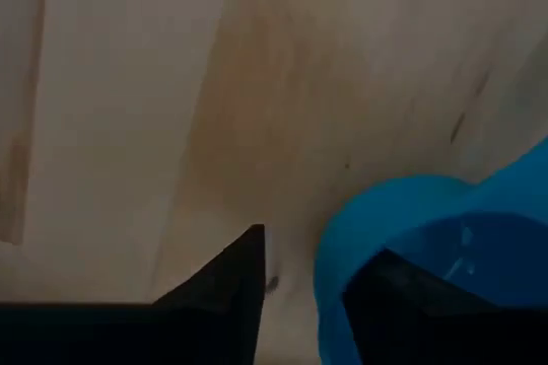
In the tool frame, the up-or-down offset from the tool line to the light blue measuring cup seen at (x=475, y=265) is 0.7 centimeters down.
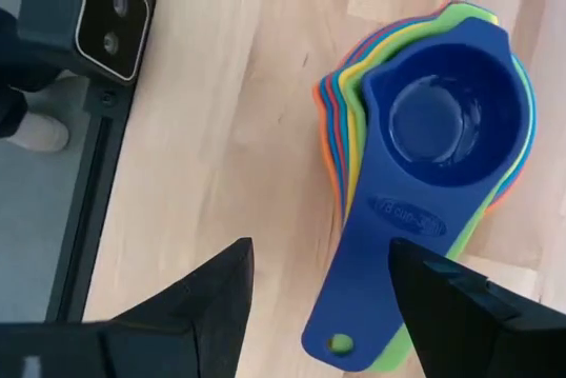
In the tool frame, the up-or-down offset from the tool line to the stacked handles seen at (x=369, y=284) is 1.8 centimeters down.
